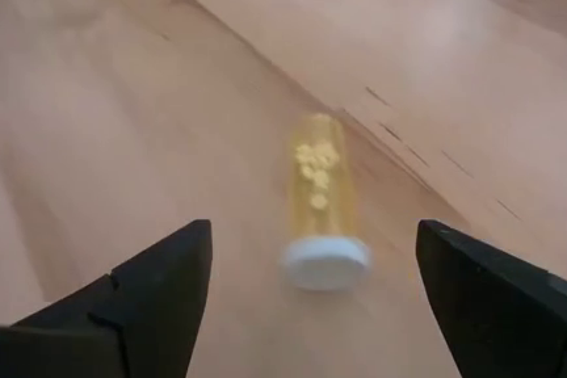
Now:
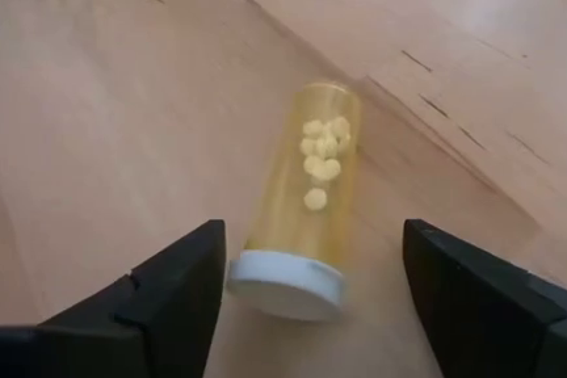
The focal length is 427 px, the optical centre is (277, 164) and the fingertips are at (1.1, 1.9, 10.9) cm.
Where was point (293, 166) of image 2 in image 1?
[296, 177]
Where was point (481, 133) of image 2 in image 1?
[424, 152]
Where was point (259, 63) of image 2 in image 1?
[255, 94]
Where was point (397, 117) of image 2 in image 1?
[363, 139]
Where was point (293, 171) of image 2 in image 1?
[297, 180]
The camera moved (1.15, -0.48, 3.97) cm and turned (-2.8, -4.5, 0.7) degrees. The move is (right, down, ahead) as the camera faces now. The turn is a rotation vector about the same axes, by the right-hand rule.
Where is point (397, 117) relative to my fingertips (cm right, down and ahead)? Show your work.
Match in image 1: (363, 139)
Lens distortion: small
Corrected for the turn = (363, 139) rotated by (2.8, 4.5, -0.7) degrees = (399, 116)
Disparity in x = 399 − 397 = 2 px, too small to triangulate
Depth ≈ 13.6 cm
Right of the camera = (x − centre x) × depth / focal length = (397 − 277) × 13.6 / 427 = 3.8 cm
Down from the camera = (y − centre y) × depth / focal length = (117 − 164) × 13.6 / 427 = -1.5 cm
From the fingertips = (right, down, depth) − fingertips = (3.8, -1.5, 13.6) − (1.1, 1.9, 10.9) = (2.7, -3.4, 2.7) cm
Between the fingers? no
